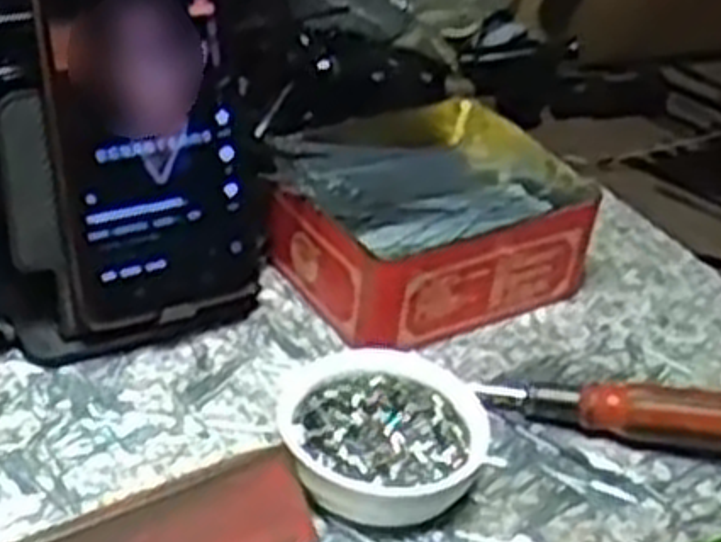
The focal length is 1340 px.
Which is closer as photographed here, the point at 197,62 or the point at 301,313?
the point at 197,62

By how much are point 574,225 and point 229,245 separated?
14.6 cm

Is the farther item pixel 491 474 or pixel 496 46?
pixel 496 46

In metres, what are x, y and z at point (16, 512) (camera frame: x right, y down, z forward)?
(-0.119, 0.083, 0.453)

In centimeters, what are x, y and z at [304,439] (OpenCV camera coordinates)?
(-2.0, 6.0, 47.6)

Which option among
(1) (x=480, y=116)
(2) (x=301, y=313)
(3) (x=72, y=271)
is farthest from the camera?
(1) (x=480, y=116)

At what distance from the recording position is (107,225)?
0.506 m

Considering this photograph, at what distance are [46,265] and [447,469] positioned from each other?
0.554 feet

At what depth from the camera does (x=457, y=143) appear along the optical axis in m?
0.650

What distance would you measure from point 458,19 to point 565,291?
0.279 m

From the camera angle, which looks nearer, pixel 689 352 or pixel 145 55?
pixel 145 55

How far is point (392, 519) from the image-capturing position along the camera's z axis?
18.07 inches

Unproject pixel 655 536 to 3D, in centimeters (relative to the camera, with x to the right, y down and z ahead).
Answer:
(10.5, 9.4, 48.4)

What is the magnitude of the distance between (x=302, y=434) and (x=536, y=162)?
20.4 centimetres

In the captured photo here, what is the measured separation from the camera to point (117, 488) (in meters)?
0.468

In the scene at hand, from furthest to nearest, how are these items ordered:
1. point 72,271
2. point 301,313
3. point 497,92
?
point 497,92 > point 301,313 > point 72,271

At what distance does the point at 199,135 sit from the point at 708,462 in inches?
9.08

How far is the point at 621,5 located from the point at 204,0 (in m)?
0.372

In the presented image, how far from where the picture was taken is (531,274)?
57.8 cm

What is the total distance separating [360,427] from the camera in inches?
19.29

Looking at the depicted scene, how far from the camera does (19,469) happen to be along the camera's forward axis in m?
0.470

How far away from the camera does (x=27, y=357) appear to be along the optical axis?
0.516m

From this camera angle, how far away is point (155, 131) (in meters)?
0.509
